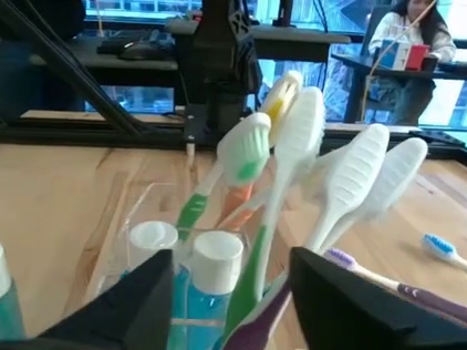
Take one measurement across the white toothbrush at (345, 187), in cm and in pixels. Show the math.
Real span ~ 1.3 cm
Edges: (326, 177), (364, 197)
Apparent span = sqrt((364 - 326)**2 + (197 - 177)**2) = 43 px
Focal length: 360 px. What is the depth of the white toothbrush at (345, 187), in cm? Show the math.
Depth = focal length * real span / apparent span = 360 * 1.3 / 43 = 10.9 cm
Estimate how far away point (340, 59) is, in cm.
247.8
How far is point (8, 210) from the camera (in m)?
0.354
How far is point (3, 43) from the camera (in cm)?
50.9
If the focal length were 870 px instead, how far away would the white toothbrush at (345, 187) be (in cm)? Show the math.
Depth = focal length * real span / apparent span = 870 * 1.3 / 43 = 26.3 cm
